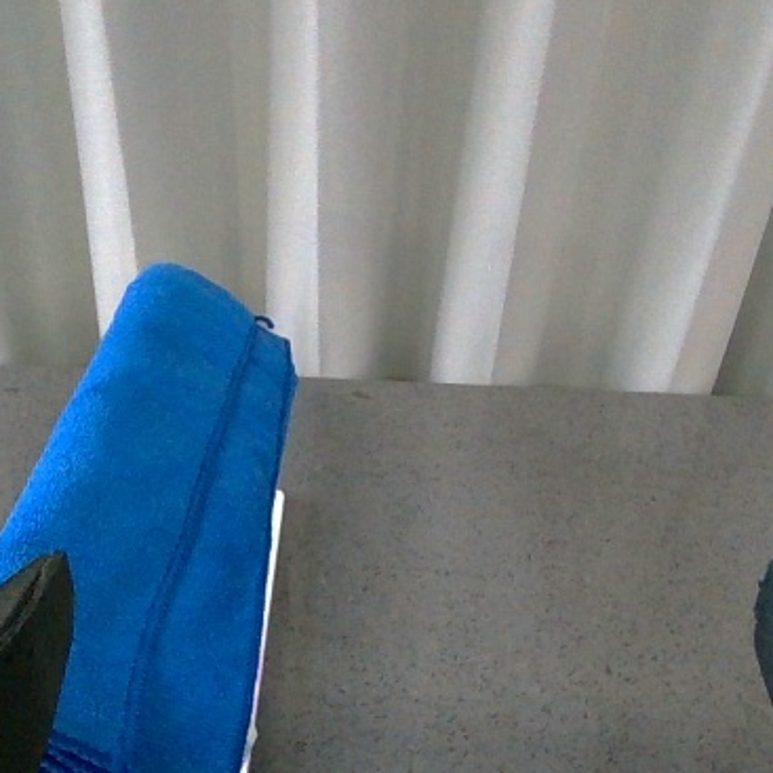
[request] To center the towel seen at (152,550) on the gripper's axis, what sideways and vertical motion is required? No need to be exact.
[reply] 0.08 m to the left / 0.14 m down
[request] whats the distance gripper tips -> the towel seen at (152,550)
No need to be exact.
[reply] Approx. 0.23 m
